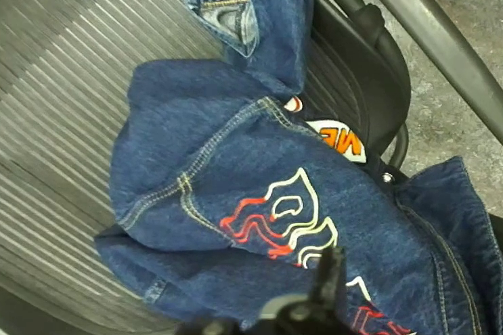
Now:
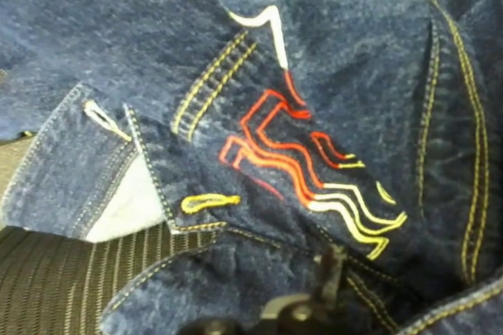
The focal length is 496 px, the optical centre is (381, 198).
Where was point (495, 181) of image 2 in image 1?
[484, 331]
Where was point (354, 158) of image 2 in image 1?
[415, 333]
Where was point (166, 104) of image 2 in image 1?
hidden
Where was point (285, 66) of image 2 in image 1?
[370, 299]
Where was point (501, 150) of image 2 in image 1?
[483, 314]
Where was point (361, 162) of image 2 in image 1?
out of view
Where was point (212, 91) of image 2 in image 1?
hidden
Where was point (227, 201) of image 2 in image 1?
out of view
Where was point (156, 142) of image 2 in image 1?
out of view
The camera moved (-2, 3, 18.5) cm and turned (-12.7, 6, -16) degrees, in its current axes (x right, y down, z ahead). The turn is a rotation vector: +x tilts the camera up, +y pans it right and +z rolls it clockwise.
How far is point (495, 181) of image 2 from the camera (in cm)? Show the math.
In image 1: (484, 331)
Lens distortion: small
Corrected for the turn = (484, 331) rotated by (12.7, -6, 16) degrees = (405, 233)
Shift in x = 405 − 495 = -90 px
Pixels from centre = 405 − 381 = 24 px
Depth = (focal length × move right − pixels from centre × move ahead) ÷ shift = (496 × (-2) − 24 × 18.5) ÷ (-90) = (-992 − 444) ÷ (-90) = -1436 ÷ (-90) = 16.0 cm
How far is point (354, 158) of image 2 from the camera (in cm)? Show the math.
In image 1: (415, 333)
Lens distortion: small
Corrected for the turn = (415, 333) rotated by (12.7, -6, 16) degrees = (341, 218)
Shift in y = 218 − 158 = 60 px
Pixels from centre = 218 − 198 = 20 px
Depth = (focal length × move down − pixels from centre × move ahead) ÷ shift = (496 × 3 − 20 × 18.5) ÷ 60 = (1488 − 370) ÷ 60 = 1118 ÷ 60 = 18.6 cm
